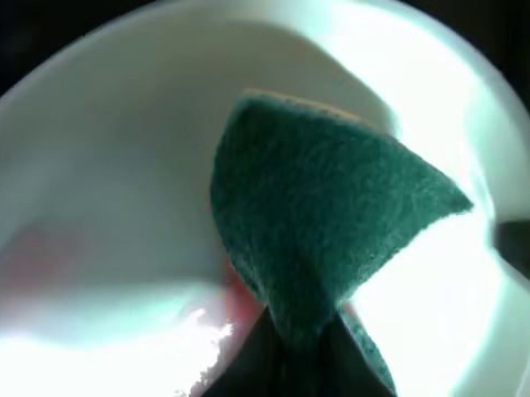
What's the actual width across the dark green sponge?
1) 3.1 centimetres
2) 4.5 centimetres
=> 2
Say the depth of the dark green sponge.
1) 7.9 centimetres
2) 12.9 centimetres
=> 1
